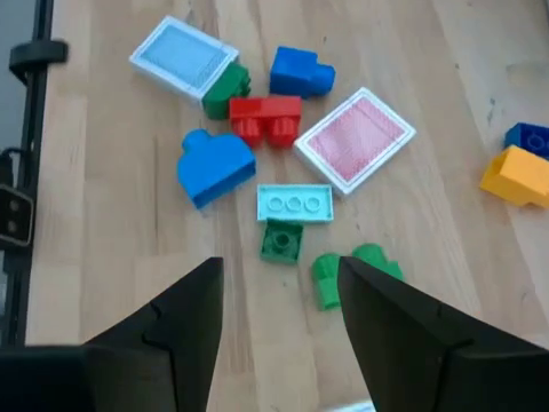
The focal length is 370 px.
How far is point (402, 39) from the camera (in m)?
0.380
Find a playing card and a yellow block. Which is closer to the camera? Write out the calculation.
Playing card: at (358, 136), depth ≈ 32.7 cm
Yellow block: at (520, 179), depth ≈ 29.5 cm
Comparison: 29.5 < 32.7
Closer: yellow block
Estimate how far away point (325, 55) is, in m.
0.377
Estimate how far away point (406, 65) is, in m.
0.370
